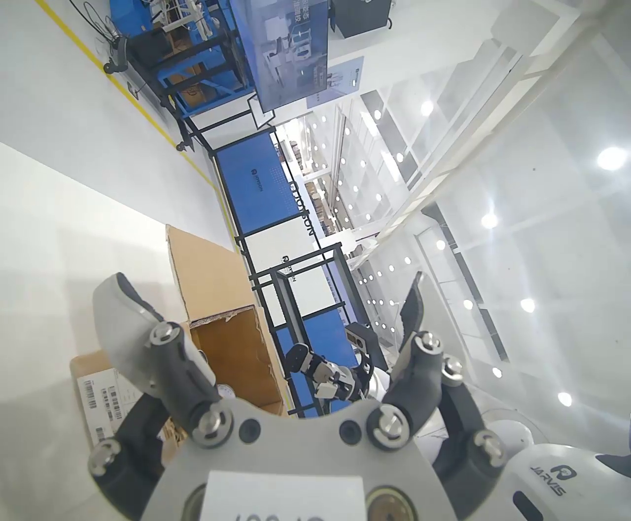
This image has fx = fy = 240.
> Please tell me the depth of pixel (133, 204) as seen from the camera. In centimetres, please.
154 centimetres
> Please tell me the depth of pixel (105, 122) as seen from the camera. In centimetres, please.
149 centimetres
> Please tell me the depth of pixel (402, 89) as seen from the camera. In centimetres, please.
406 centimetres
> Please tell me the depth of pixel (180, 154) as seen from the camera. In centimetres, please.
262 centimetres
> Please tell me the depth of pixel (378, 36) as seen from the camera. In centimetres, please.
300 centimetres
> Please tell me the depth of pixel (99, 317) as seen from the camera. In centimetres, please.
8 centimetres
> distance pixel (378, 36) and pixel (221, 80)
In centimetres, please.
220 centimetres
